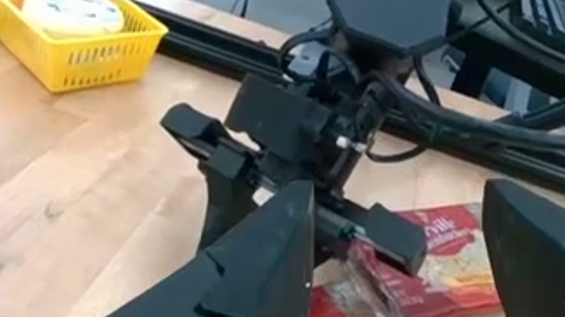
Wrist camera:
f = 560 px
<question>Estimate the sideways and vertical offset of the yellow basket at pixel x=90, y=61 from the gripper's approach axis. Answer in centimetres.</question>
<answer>Left: 22.6 centimetres and down: 7.4 centimetres.</answer>
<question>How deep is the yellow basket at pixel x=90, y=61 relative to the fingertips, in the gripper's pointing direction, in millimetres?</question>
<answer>359 millimetres.</answer>
